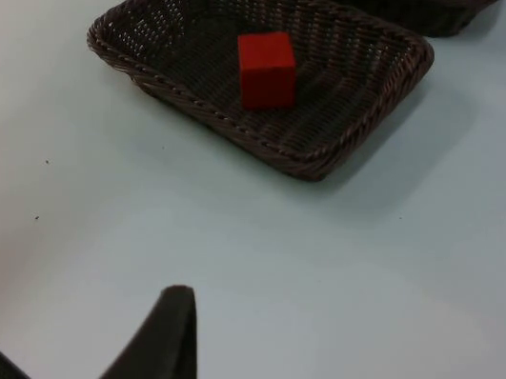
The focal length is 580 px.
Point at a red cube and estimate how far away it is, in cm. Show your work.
Pixel: (267, 64)
Opposite edges: (265, 33), (269, 106)
Size in pixels = √((269 − 265)² + (106 − 33)²) = 73 px
Actual size ≈ 6.8 cm
Distance = focal length × actual size ÷ size in pixels = 580 × 6.8 ÷ 73 = 54.0 cm
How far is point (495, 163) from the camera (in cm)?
50.1
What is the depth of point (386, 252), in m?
0.450
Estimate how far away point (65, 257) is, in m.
0.471
